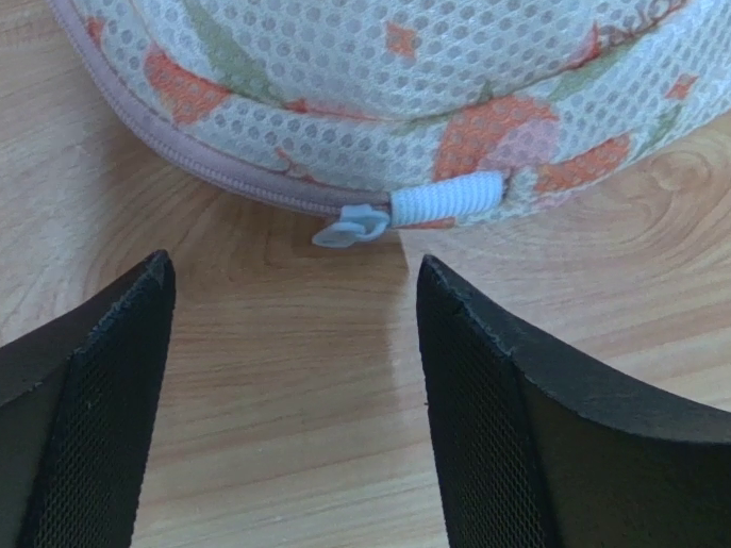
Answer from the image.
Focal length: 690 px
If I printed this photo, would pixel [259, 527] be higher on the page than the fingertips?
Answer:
No.
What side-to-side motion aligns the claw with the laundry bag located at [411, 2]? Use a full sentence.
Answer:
Taken left-right from the claw, the laundry bag is located 2.0 cm to the right.
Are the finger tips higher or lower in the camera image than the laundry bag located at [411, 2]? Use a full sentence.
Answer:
In the camera image, the finger tips appear lower than the laundry bag located at [411, 2].
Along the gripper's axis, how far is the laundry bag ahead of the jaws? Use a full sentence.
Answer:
The forward distance from the fingertips along the gripper's axis to the laundry bag is 1.9 cm.
